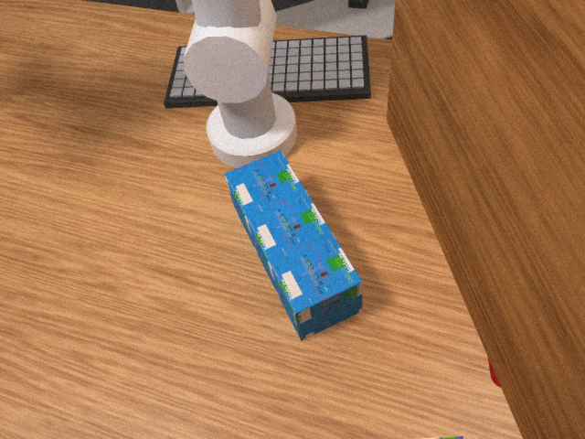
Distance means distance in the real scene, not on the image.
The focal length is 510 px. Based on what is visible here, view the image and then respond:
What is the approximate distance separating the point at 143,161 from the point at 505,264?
48.9 cm

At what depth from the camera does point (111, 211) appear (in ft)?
2.172

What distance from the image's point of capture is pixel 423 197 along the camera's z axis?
1.999ft

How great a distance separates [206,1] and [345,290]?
31.4cm

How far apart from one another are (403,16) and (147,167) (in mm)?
380

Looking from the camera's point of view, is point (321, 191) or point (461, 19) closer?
point (461, 19)

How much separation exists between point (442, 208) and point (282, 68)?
348 millimetres

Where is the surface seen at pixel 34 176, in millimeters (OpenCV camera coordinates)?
(-358, -60, 711)

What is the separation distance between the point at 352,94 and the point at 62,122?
43.2 centimetres

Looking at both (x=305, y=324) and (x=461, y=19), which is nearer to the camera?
(x=461, y=19)

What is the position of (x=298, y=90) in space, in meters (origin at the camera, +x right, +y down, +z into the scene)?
(0.009, -0.186, 0.735)

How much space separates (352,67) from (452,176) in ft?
1.033

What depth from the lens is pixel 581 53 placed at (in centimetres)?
27.0

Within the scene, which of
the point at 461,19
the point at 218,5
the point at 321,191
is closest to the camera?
the point at 461,19

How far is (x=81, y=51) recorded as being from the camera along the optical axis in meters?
0.862

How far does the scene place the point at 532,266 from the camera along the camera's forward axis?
376 mm

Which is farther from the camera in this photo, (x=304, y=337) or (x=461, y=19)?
(x=304, y=337)

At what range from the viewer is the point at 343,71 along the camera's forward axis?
74.3 cm

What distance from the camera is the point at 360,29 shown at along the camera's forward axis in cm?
175.5

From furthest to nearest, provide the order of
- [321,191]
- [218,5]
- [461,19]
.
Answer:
1. [321,191]
2. [218,5]
3. [461,19]

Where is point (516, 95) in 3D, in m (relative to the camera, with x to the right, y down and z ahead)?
(0.151, -0.083, 0.345)

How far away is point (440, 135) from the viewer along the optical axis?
1.669 feet

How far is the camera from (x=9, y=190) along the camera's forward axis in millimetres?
700
